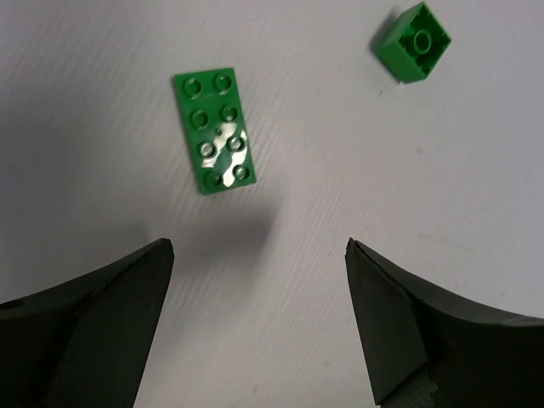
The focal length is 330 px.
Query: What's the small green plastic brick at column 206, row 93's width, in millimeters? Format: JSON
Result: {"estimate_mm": 31}
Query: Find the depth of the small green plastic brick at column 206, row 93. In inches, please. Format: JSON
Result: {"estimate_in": 6.8}
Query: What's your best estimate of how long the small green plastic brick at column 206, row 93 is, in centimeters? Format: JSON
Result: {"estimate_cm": 6.3}
